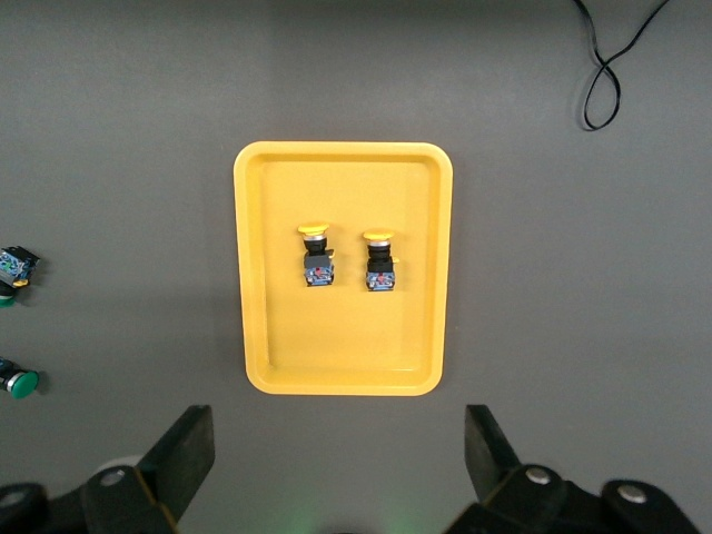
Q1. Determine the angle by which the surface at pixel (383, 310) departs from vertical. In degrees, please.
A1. 90°.

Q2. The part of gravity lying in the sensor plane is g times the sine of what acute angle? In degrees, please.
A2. 13°.

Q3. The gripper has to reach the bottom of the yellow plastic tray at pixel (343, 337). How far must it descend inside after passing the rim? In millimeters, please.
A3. 29mm.

